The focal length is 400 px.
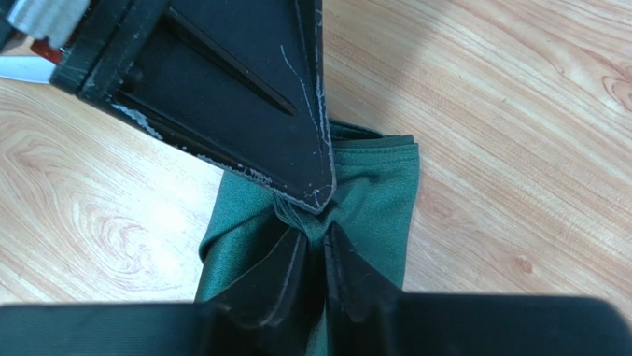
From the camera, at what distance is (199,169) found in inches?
7.70

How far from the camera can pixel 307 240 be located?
13.3 centimetres

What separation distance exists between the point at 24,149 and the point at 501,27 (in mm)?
244

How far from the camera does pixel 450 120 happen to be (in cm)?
19.5

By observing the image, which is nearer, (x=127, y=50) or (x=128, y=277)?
(x=127, y=50)

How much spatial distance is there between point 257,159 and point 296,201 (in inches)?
0.87

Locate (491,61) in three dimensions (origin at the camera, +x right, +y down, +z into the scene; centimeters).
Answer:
(8.6, -5.7, 19.7)

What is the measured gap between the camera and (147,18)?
0.253ft

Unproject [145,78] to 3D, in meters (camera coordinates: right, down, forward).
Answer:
(-0.038, -0.022, 0.089)

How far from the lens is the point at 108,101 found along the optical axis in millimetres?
78

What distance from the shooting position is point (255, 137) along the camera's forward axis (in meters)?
0.11

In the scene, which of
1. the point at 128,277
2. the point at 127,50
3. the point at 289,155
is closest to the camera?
the point at 127,50

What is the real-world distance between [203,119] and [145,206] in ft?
0.37

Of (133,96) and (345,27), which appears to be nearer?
(133,96)

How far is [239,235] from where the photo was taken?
17.1 cm

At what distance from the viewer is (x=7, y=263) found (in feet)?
0.63

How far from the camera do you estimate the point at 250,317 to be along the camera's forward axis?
6.8 centimetres

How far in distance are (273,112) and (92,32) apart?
0.05 metres

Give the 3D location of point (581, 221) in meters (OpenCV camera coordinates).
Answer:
(0.125, 0.021, 0.188)

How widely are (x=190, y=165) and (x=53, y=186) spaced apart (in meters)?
0.07

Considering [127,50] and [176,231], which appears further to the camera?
[176,231]

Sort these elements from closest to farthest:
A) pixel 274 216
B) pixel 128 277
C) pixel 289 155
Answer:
pixel 289 155 < pixel 274 216 < pixel 128 277

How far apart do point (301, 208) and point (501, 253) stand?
104 mm
